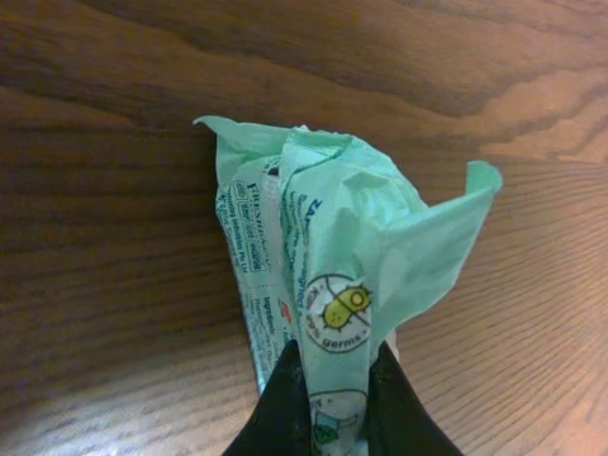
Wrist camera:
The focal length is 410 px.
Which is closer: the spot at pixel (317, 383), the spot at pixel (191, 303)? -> spot at pixel (317, 383)
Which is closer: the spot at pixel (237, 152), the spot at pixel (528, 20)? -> spot at pixel (237, 152)
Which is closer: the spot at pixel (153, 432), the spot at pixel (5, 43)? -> spot at pixel (5, 43)
